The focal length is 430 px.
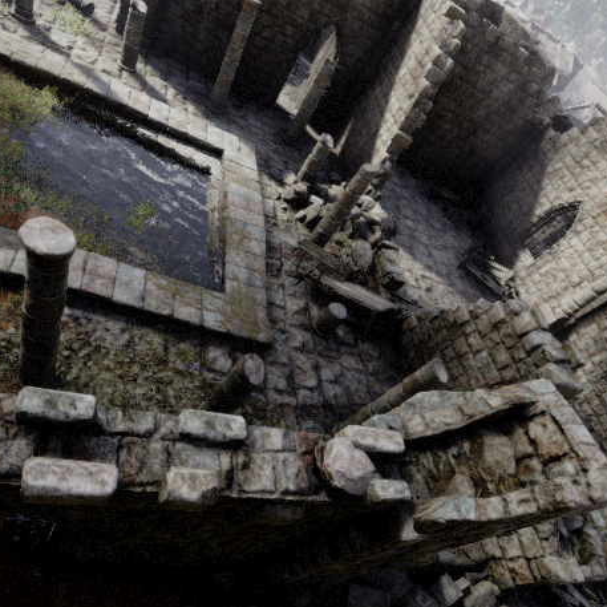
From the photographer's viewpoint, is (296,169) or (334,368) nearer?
(334,368)

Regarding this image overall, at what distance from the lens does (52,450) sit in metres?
2.98

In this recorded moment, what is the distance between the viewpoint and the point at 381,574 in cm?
747

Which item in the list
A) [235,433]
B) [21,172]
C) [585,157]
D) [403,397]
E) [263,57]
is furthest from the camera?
[585,157]

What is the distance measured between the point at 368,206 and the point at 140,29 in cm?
1025

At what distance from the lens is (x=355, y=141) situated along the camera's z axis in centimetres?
2002

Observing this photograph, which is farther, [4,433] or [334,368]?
[334,368]

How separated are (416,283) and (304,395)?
27.7ft

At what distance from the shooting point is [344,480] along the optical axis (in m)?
3.89

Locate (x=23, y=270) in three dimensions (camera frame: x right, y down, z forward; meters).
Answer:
(-5.76, -0.66, 8.35)

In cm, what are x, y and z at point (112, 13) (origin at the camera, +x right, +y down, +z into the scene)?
(-807, -1194, 1856)

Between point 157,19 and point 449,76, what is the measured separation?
12966mm

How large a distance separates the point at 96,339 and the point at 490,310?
370 inches

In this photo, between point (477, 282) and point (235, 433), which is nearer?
point (235, 433)

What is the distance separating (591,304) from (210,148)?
1637 cm

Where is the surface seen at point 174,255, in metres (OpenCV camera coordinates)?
(-3.64, -1.28, 11.83)

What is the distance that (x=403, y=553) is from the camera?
4.89 metres

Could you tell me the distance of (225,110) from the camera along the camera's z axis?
728 inches

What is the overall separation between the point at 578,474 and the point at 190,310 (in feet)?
26.7

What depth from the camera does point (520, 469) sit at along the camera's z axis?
14.6 ft

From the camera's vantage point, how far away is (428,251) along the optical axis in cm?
1975

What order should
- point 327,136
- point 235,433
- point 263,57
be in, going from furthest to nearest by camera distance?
point 263,57 > point 327,136 > point 235,433

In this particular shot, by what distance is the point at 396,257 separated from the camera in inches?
642
